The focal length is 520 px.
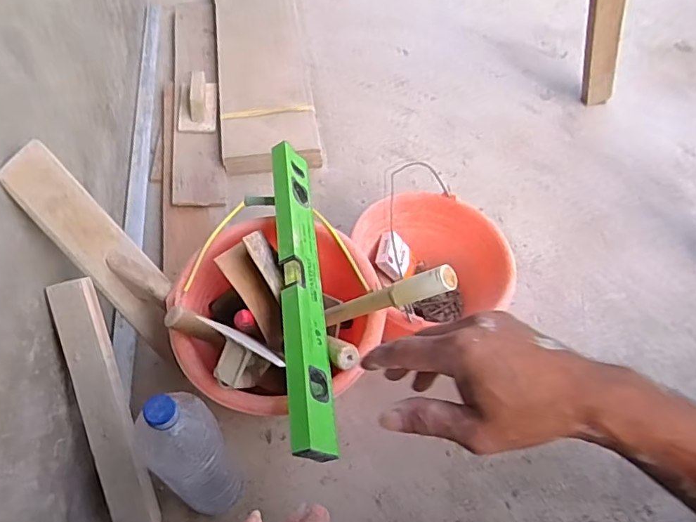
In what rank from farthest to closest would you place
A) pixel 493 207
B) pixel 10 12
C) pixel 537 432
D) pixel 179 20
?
1. pixel 179 20
2. pixel 493 207
3. pixel 10 12
4. pixel 537 432

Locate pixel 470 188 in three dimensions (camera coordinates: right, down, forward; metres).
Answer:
(0.236, -0.138, 1.059)

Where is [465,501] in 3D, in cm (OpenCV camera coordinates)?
(16.3, 33.8, 72.5)

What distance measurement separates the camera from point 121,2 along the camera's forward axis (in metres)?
1.142

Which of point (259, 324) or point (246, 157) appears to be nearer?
point (259, 324)

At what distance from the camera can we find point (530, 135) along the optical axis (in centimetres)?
113.7

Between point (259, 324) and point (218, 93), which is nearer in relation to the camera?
point (259, 324)

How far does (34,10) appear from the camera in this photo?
0.687m

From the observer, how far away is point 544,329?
0.895 m

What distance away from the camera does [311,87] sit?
1.197 m

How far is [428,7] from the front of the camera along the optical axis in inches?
56.30

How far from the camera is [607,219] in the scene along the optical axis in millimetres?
1016

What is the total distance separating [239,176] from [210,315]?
39.8cm

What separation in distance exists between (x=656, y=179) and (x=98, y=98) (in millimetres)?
1051

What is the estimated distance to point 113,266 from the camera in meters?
0.661

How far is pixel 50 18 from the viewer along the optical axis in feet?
2.427

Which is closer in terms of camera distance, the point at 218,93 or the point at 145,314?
the point at 145,314

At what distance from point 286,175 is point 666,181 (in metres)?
0.771

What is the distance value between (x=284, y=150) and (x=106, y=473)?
501 millimetres

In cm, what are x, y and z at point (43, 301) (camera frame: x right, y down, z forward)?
(-37.0, 4.8, 60.2)

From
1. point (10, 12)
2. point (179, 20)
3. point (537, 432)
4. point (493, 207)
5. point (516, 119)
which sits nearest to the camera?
point (537, 432)

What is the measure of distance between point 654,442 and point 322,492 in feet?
1.710

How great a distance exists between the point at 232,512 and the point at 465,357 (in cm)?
52.3
